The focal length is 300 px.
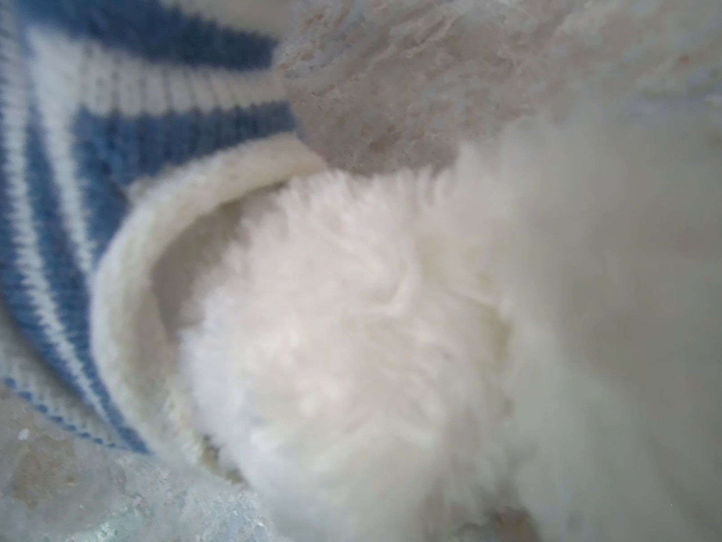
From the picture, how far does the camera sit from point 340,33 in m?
0.194

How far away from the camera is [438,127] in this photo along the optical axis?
16.1 cm

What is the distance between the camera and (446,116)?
16.1 centimetres

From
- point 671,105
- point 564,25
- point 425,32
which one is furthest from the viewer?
point 425,32

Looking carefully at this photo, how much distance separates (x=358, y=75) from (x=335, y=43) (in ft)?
0.098

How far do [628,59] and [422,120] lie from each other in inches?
3.54

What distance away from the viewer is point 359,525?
61 millimetres

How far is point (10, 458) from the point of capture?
187 millimetres

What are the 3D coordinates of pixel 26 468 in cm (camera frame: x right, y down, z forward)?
(-21.3, 11.7, 18.2)

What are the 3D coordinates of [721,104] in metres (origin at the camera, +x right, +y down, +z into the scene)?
(0.144, -0.062, 0.131)

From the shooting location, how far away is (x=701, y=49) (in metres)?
0.138

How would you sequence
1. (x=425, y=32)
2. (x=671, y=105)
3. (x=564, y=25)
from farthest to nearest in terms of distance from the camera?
1. (x=425, y=32)
2. (x=564, y=25)
3. (x=671, y=105)

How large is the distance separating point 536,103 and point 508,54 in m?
0.030

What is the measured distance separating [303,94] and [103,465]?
0.235m

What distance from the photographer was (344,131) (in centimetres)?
17.6

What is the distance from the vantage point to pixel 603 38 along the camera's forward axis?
0.150 m

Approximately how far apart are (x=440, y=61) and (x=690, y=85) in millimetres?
105

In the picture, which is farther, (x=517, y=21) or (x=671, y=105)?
(x=517, y=21)

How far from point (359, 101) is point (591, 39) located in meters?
0.111

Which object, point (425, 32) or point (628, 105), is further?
point (425, 32)

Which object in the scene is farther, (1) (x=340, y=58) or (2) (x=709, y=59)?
(1) (x=340, y=58)

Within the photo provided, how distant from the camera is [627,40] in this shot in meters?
0.147

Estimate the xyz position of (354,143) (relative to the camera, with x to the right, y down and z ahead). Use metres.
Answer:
(-0.004, -0.065, 0.172)
